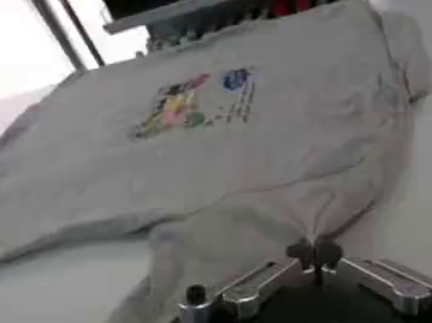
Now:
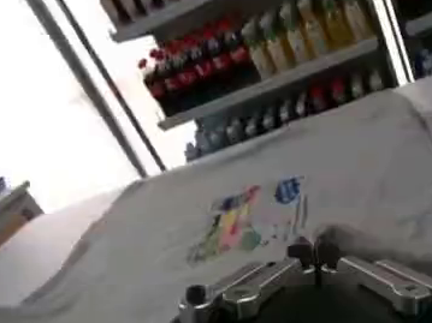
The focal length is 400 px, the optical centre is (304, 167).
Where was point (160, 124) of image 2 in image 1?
[106, 26]
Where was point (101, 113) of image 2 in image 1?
[38, 8]
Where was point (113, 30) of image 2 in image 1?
out of view
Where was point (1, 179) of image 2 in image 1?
out of view
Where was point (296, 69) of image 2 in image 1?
out of view
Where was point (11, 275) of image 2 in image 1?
out of view
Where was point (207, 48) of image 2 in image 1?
out of view
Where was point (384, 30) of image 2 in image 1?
out of view
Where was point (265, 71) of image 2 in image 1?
out of view
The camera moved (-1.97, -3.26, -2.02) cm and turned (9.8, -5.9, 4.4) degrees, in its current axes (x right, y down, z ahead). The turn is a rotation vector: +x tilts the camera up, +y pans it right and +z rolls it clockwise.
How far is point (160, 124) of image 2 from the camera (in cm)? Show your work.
In image 1: (106, 26)
Lens distortion: small
Without the rotation = (106, 26) rotated by (-9.8, 5.9, -4.4) degrees = (155, 116)
Parallax in y = 116 − 124 = -8 px, too small to triangulate
Depth ≈ 157.2 cm
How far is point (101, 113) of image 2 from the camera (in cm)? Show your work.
In image 1: (38, 8)
Lens distortion: small
Without the rotation = (38, 8) rotated by (-9.8, 5.9, -4.4) degrees = (96, 107)
Parallax in y = 107 − 113 = -6 px, too small to triangulate
Depth ≈ 224.6 cm
